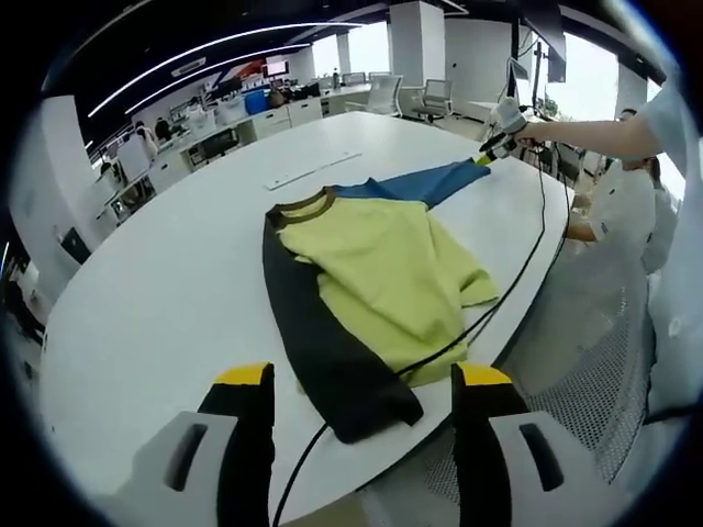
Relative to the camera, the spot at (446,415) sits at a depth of 19.3 cm.
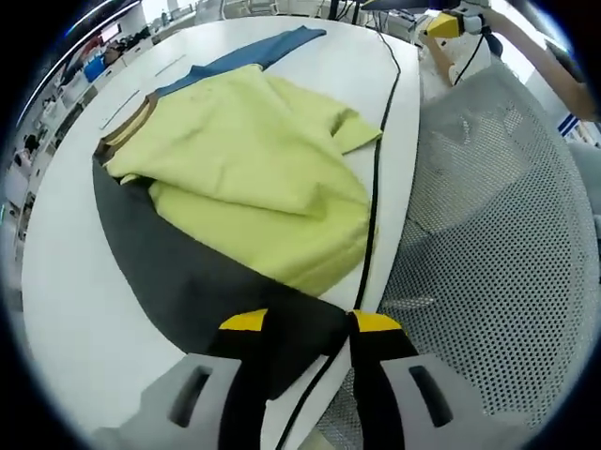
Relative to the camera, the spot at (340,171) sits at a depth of 14.8 cm.
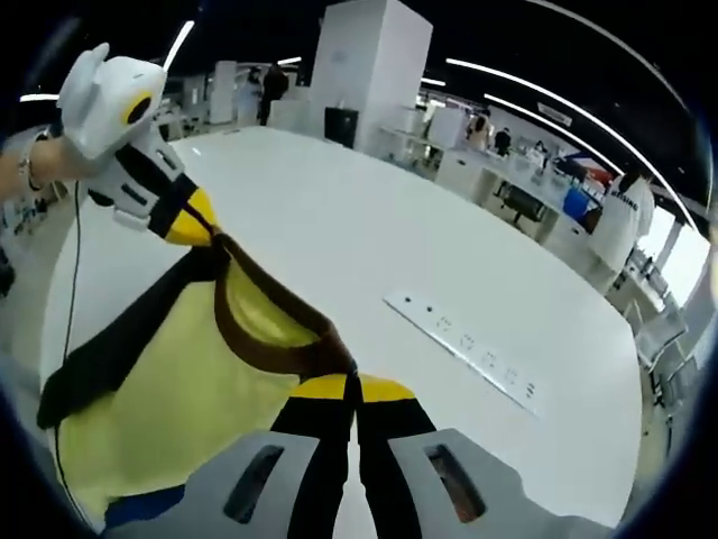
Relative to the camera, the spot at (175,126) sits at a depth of 335.4 cm.
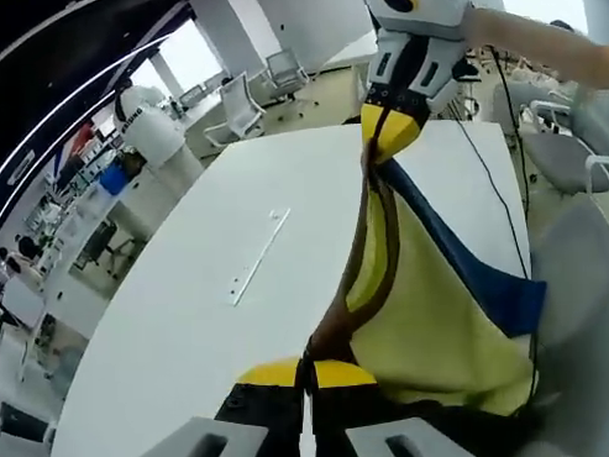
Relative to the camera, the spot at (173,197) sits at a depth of 225.0 cm.
